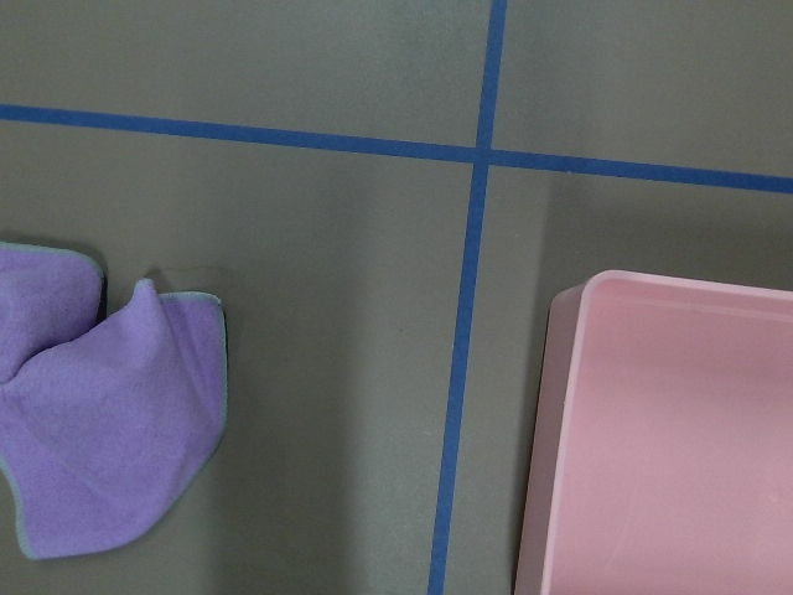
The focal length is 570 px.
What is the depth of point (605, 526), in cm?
36.5
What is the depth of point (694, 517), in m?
0.36
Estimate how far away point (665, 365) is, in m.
0.36
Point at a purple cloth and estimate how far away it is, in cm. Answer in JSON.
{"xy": [114, 414], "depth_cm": 32.7}
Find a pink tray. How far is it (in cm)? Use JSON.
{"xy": [662, 476], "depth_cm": 36.4}
